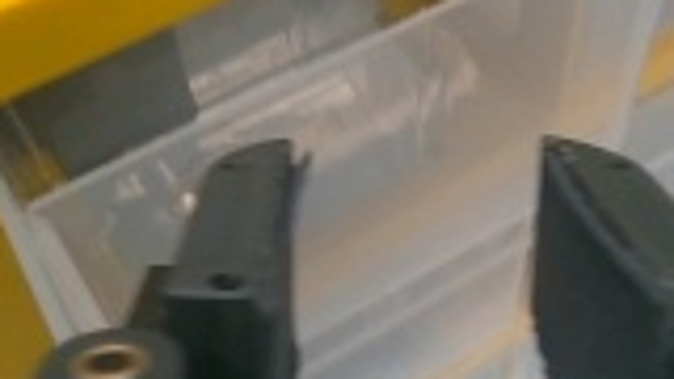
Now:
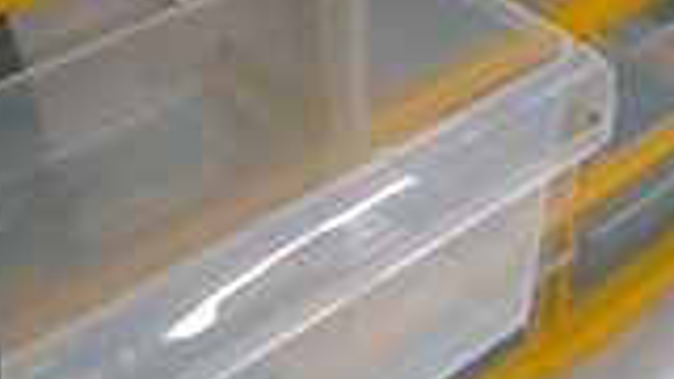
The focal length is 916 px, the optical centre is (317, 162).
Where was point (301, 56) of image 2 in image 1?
[575, 50]
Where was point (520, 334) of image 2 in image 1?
out of view
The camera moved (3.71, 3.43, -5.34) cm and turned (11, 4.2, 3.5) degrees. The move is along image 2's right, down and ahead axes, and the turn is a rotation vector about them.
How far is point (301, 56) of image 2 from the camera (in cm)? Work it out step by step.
Same point in image 1: (575, 50)
Lens distortion: small
With the camera's turn undone = (575, 50) rotated by (-11, -4.2, -3.5) degrees = (501, 214)
Parallax in x = 501 - 301 = 200 px
Pixels from centre = 501 - 317 = 184 px
Depth = (focal length * move right - pixels from centre * move ahead) / parallax = (916 * 3.71 - 184 * (-5.34)) / 200 = (3398.36 - (-982.56)) / 200 = 4380.92 / 200 = 21.9 cm
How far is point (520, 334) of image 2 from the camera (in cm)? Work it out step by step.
Same point in image 1: out of view, so can't triangulate
Depth ≈ 44.0 cm
